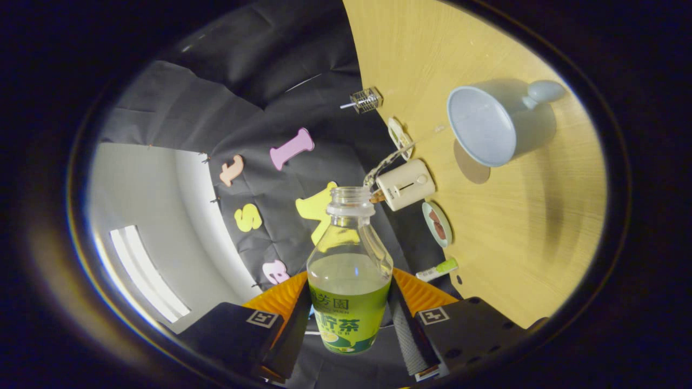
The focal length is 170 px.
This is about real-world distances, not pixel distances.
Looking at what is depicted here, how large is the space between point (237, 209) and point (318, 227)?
0.637 m

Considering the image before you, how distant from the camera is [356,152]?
82.4 cm

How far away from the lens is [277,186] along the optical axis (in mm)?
955

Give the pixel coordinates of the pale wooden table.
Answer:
(519, 227)

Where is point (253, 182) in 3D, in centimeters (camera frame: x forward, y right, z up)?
(98.7, -62.4, 11.2)

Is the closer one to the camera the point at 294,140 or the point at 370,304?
the point at 370,304

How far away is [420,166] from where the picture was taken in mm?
497

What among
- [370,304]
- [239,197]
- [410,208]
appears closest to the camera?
[370,304]

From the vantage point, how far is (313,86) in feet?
2.689

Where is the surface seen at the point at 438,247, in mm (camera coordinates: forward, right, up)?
(749, 432, -277)

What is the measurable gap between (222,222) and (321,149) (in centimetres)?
108.6

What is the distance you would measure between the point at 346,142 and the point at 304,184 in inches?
13.32

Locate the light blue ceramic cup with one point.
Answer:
(500,122)

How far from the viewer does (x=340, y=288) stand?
0.281 feet

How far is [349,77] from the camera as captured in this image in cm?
77.5

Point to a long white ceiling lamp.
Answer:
(148,281)

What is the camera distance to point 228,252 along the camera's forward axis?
45.86 inches

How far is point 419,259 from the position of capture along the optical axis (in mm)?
777

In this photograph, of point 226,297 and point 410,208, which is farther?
point 226,297

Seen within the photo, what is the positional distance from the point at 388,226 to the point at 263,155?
0.857 meters
